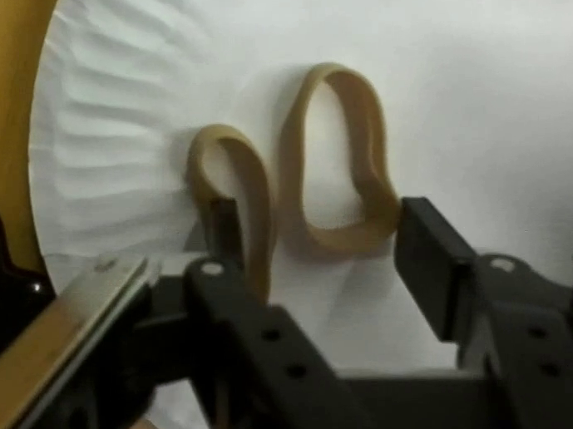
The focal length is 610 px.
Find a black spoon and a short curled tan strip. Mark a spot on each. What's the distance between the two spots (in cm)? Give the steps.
Black spoon: pixel (13, 295), depth ≈ 17.6 cm
Short curled tan strip: pixel (353, 239), depth ≈ 17.8 cm
Offset across the image ≈ 10.0 cm
Depth offset = 17.8 − 17.6 = 0.2 cm
Distance = √(offset across the image² + depth offset²) = √(10.0² + 0.2²) = 10.0 cm
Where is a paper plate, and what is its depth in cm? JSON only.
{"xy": [549, 50], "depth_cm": 16.3}
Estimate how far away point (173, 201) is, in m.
0.173
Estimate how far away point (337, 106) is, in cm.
16.8
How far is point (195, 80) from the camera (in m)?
0.163
